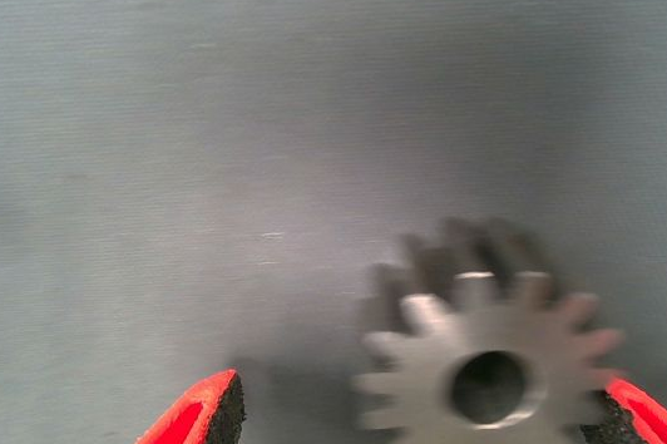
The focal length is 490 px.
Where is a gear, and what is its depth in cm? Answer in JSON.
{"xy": [484, 369], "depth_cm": 8.2}
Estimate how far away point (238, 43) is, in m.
0.078
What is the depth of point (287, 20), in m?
0.077
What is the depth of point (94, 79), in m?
0.080
